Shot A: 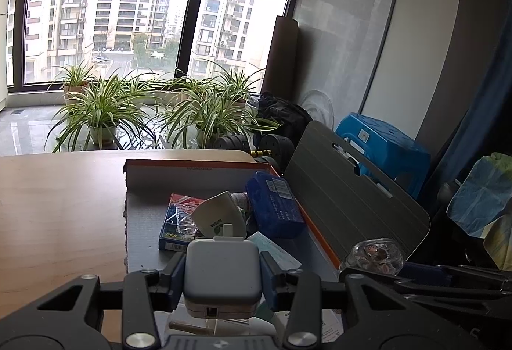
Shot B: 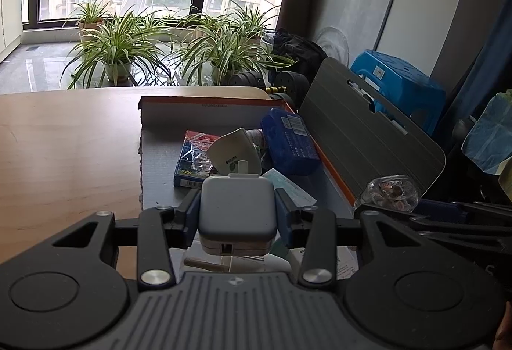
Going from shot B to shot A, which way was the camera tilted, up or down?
Up
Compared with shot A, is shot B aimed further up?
No
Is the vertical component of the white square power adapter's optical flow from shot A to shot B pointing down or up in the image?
Up
